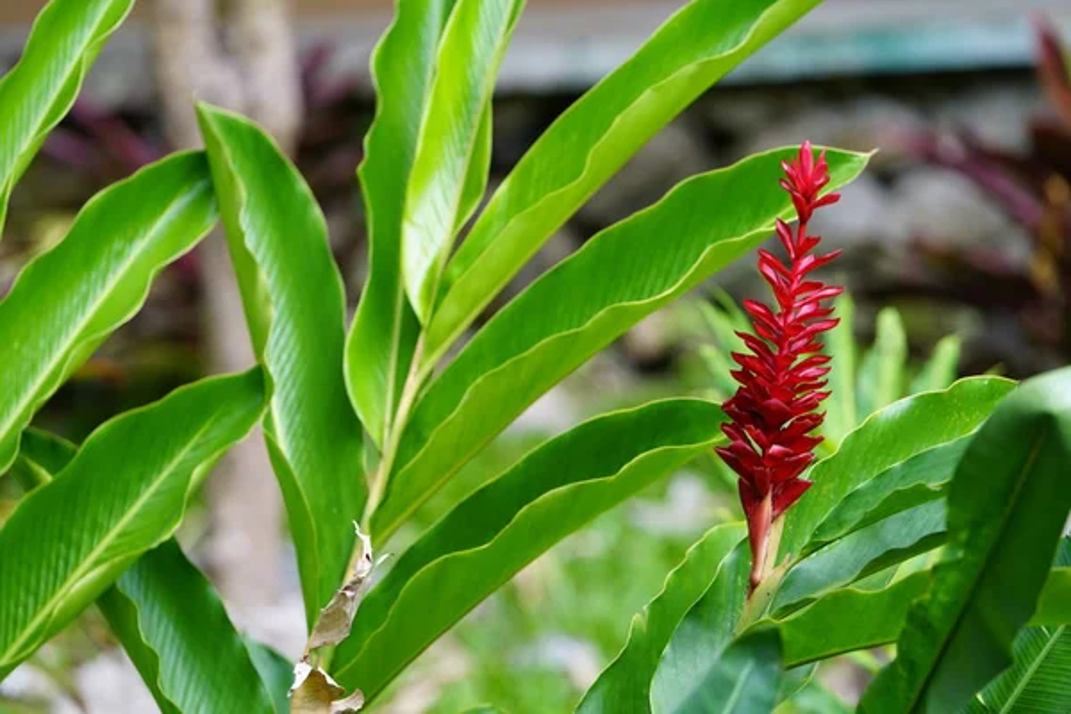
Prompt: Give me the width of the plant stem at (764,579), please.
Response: 0.010 metres

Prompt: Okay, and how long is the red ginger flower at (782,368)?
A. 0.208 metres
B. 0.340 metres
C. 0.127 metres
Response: A

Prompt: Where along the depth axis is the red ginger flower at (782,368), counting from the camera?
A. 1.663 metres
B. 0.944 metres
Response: B

